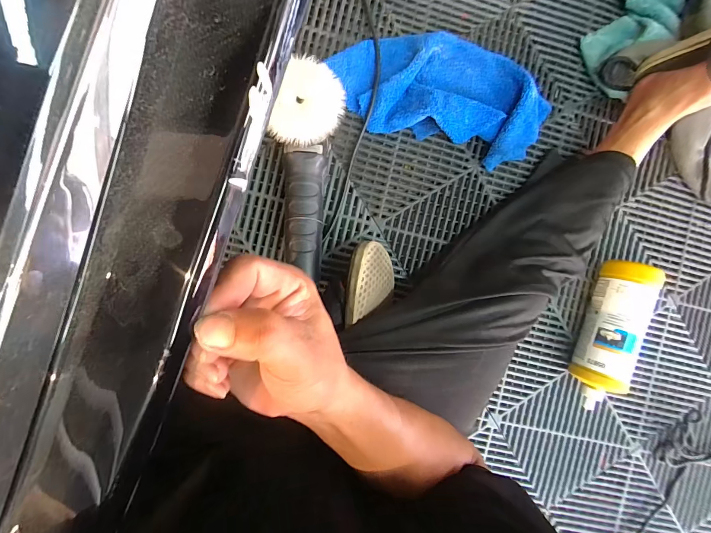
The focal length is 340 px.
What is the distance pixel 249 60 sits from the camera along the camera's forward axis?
0.449 feet

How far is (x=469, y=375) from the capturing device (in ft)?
1.450

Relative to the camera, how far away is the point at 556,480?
0.604m

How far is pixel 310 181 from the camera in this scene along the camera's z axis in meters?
0.499

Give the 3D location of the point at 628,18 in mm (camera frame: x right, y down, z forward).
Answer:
(458, -417, 577)

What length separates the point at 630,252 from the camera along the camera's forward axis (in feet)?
1.988

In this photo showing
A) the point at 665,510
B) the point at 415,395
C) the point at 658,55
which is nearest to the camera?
the point at 415,395

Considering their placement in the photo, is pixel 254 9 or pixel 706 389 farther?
pixel 706 389

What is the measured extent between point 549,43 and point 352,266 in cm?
52.7

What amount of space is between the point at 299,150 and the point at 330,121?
0.253 feet

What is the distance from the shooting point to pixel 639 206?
23.87 inches

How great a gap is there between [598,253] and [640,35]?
1.189 feet

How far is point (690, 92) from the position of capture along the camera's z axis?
49.3 cm

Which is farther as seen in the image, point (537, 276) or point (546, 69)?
point (546, 69)

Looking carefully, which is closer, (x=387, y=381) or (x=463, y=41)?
(x=387, y=381)

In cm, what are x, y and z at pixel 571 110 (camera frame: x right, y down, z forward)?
(37.1, -26.8, 59.0)

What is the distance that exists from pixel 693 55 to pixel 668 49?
0.155ft

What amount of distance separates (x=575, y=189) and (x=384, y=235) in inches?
11.75

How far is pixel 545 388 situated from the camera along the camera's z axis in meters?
0.600

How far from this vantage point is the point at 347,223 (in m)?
0.569

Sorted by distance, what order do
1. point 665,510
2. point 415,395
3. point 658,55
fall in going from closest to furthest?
point 415,395 < point 658,55 < point 665,510

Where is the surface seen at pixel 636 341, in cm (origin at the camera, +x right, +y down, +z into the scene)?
(43.2, 11.5, 52.9)

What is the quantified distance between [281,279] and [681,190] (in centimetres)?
74.6
